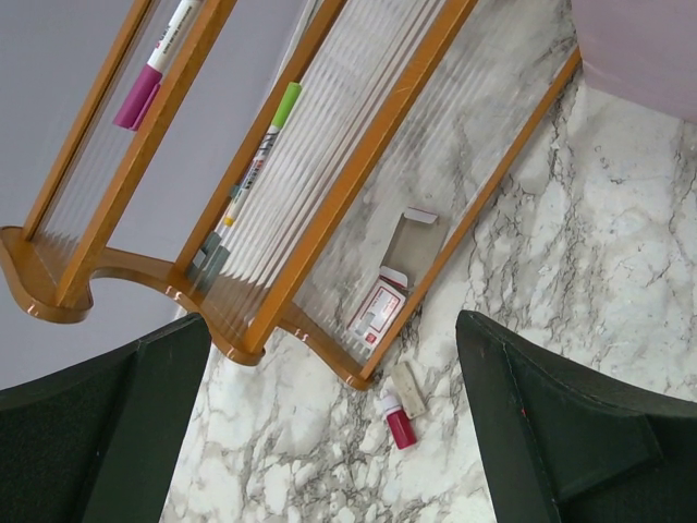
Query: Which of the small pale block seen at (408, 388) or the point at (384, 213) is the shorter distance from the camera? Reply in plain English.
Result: Looking at the small pale block seen at (408, 388) and the point at (384, 213), the camera sits closer to the small pale block seen at (408, 388).
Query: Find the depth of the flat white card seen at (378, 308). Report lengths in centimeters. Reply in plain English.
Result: The flat white card seen at (378, 308) sits 44.9 centimeters from the camera.
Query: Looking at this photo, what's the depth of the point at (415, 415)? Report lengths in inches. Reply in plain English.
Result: The camera is separated from the point at (415, 415) by 16.5 inches.
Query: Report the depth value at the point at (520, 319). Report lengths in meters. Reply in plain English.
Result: The distance between the lens and the point at (520, 319) is 0.395 meters.
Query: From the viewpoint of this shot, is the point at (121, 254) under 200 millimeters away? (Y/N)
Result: N
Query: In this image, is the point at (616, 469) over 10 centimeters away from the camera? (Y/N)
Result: N
